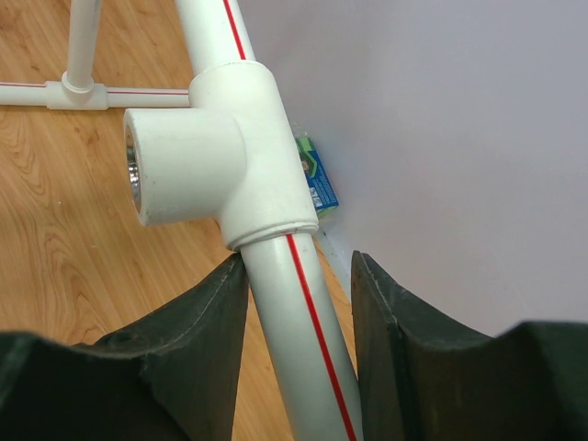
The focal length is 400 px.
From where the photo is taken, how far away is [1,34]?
1.629 feet

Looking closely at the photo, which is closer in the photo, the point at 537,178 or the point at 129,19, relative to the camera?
the point at 537,178

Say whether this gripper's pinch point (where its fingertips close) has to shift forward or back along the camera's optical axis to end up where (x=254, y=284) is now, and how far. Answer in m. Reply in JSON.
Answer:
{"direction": "back", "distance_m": 0.023}

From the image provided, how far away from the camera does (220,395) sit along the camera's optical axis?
100mm

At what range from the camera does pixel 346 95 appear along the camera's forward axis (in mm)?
532

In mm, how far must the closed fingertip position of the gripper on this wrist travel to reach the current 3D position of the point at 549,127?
351

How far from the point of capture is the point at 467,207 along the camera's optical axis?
457mm

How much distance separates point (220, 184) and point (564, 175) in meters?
0.382

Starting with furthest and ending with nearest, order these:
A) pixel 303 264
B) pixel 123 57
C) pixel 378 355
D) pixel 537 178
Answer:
pixel 123 57 > pixel 537 178 > pixel 303 264 > pixel 378 355

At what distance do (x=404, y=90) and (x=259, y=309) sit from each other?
0.415 meters

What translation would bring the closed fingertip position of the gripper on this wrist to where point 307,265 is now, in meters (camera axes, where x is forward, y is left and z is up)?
(-0.025, -0.008, 0.003)

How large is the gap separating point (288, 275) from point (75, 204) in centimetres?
43.5

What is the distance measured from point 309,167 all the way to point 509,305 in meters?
0.312

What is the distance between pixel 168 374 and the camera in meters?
0.063

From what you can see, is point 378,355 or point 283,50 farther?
point 283,50

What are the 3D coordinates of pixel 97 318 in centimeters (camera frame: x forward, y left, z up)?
(44.0, 21.9, -10.9)

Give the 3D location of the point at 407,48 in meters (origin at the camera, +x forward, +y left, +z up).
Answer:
(0.450, -0.131, 0.199)

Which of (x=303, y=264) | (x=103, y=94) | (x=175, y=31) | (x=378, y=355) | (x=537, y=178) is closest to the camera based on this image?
(x=378, y=355)

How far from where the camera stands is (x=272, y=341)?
0.403 ft

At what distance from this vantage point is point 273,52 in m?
0.606

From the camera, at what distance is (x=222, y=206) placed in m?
0.127

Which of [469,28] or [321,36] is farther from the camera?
[321,36]

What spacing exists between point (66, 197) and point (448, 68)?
18.21 inches

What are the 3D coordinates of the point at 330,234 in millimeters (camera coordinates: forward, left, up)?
(629, -58, -23)

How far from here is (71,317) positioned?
428 millimetres

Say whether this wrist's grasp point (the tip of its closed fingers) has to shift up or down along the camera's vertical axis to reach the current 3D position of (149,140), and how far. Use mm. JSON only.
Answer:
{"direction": "up", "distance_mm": 40}

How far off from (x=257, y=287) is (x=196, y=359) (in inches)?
1.89
